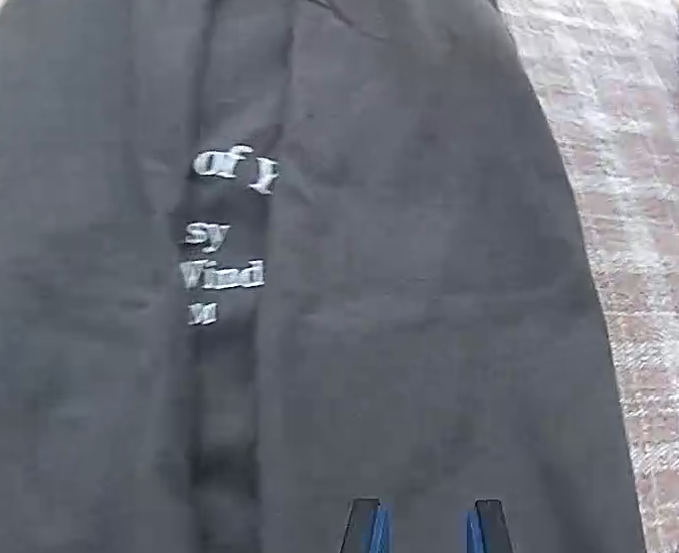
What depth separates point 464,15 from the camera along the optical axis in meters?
0.253

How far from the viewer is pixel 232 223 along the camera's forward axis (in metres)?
0.198

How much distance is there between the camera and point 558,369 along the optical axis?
0.595ft

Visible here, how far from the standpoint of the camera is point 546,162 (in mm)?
217

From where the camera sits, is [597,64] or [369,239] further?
[597,64]

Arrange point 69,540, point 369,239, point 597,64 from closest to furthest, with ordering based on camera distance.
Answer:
point 69,540, point 369,239, point 597,64

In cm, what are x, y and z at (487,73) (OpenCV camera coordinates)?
(5.7, -8.4, 23.7)

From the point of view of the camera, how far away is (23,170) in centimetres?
19.5

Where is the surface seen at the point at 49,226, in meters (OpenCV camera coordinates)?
(-0.095, -0.018, 0.186)

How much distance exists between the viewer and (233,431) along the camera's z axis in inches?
6.49

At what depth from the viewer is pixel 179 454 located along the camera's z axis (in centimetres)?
15.4

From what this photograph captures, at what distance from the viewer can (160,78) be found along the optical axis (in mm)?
215

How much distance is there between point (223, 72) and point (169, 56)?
23mm

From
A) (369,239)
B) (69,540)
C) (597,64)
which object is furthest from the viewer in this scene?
(597,64)

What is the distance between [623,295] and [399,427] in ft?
0.347

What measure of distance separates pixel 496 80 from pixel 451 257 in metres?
0.087

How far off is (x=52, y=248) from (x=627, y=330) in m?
0.199

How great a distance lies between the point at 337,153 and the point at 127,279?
0.082 metres

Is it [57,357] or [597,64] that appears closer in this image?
[57,357]

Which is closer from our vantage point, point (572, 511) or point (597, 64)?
point (572, 511)

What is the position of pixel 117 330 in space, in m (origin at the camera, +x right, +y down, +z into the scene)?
(-0.065, 0.014, 0.172)

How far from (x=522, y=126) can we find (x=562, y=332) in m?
0.084

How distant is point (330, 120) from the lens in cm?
21.8
